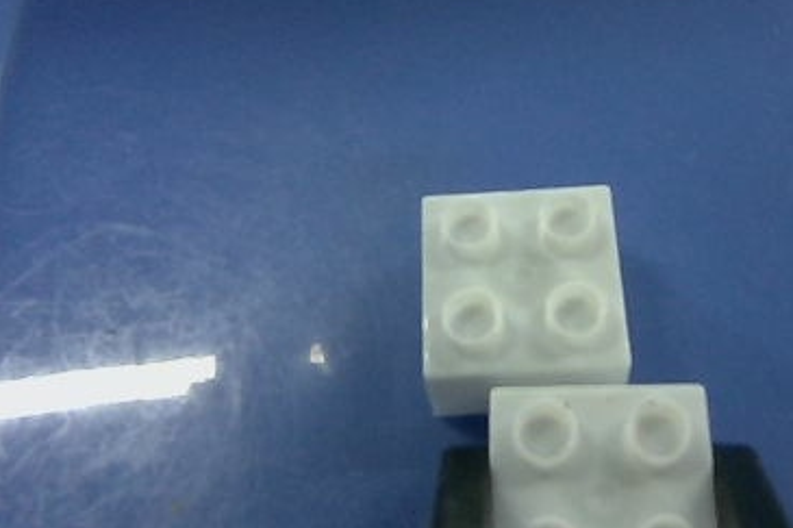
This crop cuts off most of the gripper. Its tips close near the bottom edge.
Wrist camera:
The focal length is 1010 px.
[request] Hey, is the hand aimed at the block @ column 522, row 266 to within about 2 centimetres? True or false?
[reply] false
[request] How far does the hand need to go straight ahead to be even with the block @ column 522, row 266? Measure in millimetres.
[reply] 5 millimetres
